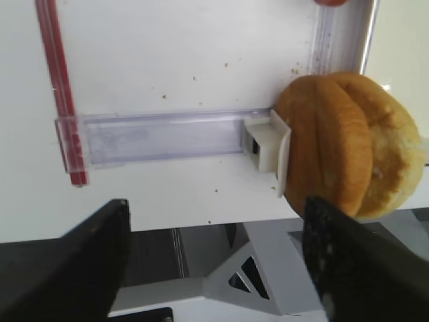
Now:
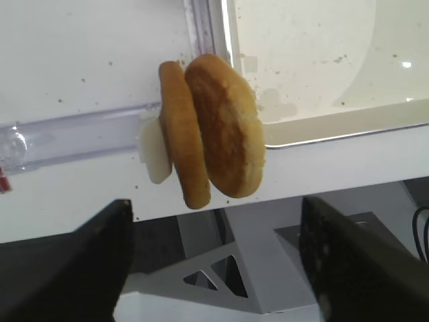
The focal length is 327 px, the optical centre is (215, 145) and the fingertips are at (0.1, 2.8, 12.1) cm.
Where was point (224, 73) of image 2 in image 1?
[385, 98]
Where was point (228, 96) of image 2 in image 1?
[393, 122]
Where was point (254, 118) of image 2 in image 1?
[418, 147]
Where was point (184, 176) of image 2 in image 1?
[345, 200]
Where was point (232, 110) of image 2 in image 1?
[392, 136]
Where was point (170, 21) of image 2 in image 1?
[296, 28]
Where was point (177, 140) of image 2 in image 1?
[351, 165]
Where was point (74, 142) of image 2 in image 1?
[168, 141]
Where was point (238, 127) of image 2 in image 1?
[398, 155]
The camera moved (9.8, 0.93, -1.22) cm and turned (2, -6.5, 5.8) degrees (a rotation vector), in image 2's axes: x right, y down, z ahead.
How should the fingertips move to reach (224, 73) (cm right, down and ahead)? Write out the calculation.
In image 1: (385, 98)
Lens distortion: small
Without the rotation = (385, 98) rotated by (-2, 6.5, -5.8) degrees = (429, 87)
Shift in x = 429 - 224 = 205 px
Pixels from centre = 429 - 215 = 214 px
Depth = (focal length * move right - pixels from centre * move ahead) / shift = (327 * 9.8 - 214 * (-1.22)) / 205 = (3204.6 - (-261.08)) / 205 = 3465.68 / 205 = 16.9 cm
Right of the camera = (x - centre x) * depth / focal length = (224 - 215) * 16.9 / 327 = 0.5 cm
Down from the camera = (y - centre y) * depth / focal length = (73 - 145) * 16.9 / 327 = -3.7 cm
From the fingertips = (right, down, depth) - fingertips = (0.5, -3.7, 16.9) - (0.1, 2.8, 12.1) = (0.4, -6.5, 4.8) cm
Between the fingers? no
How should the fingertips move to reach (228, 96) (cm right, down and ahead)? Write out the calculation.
In image 1: (393, 122)
Lens distortion: small
Without the rotation = (393, 122) rotated by (-2, 6.5, -5.8) degrees = (441, 111)
Shift in x = 441 - 228 = 213 px
Pixels from centre = 441 - 215 = 226 px
Depth = (focal length * move right - pixels from centre * move ahead) / shift = (327 * 9.8 - 226 * (-1.22)) / 213 = (3204.6 - (-275.72)) / 213 = 3480.32 / 213 = 16.3 cm
Right of the camera = (x - centre x) * depth / focal length = (228 - 215) * 16.3 / 327 = 0.6 cm
Down from the camera = (y - centre y) * depth / focal length = (96 - 145) * 16.3 / 327 = -2.4 cm
From the fingertips = (right, down, depth) - fingertips = (0.6, -2.4, 16.3) - (0.1, 2.8, 12.1) = (0.5, -5.2, 4.2) cm
Between the fingers? no
